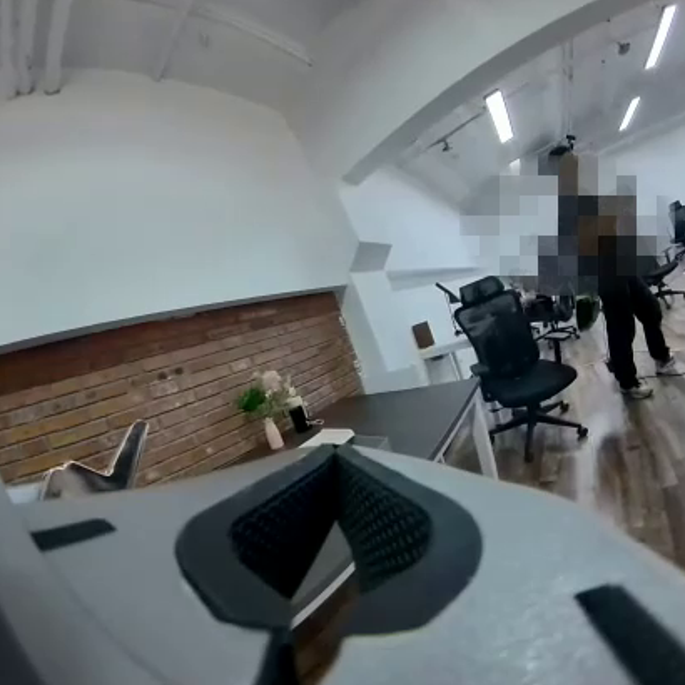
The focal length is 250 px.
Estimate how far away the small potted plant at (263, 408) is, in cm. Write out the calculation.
True span ≈ 18.8 cm
Opposite edges: (238, 404), (283, 411)
Span in the image = √((283 - 238)² + (411 - 404)²) = 46 px
Depth = focal length · true span / span in the image = 250 · 18.8 / 46 = 102.2 cm
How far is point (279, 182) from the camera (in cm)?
152.8
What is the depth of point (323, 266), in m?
1.546
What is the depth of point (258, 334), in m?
1.270
